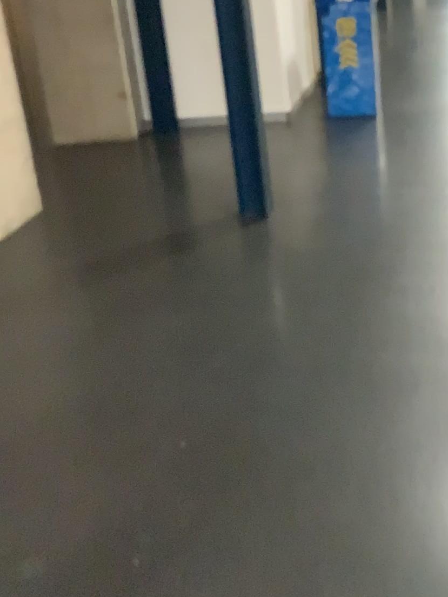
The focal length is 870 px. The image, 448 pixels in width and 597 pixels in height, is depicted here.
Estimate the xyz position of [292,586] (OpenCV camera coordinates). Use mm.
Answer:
(157, 652, 2070)

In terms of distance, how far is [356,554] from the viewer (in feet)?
6.99

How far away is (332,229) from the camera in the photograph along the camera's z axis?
13.8 ft

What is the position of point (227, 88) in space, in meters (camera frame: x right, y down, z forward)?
(0.01, -1.05, 4.28)

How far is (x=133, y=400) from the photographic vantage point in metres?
2.96

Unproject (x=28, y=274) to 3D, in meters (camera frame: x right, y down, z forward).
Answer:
(-0.92, -0.12, 4.17)

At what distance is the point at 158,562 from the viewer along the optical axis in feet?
7.25

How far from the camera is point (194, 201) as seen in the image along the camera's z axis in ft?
15.9

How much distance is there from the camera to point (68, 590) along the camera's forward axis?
7.10ft

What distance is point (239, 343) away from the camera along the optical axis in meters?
3.26

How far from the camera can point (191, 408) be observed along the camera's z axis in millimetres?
2871

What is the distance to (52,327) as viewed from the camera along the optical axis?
11.8 feet

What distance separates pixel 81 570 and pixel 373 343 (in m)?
1.34
